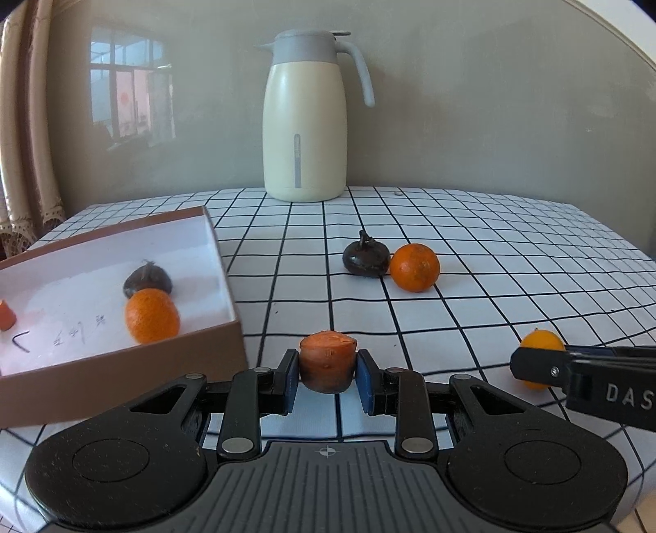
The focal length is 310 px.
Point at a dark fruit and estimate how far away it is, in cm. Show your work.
Pixel: (365, 256)
Endpoints: (348, 245), (386, 272)
Size in pixels = sqrt((386 - 348)^2 + (272 - 245)^2) = 47 px
Actual size ≈ 4.1 cm
Distance = focal length * actual size / size in pixels = 310 * 4.1 / 47 = 27.0 cm
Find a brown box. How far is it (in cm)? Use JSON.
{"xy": [69, 326], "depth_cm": 19.2}
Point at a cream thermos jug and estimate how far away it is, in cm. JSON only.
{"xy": [304, 117], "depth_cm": 38.3}
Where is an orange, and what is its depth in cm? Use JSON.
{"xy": [151, 313], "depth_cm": 16.7}
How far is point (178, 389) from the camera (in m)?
0.084
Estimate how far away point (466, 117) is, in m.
0.487
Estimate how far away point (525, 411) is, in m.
0.066
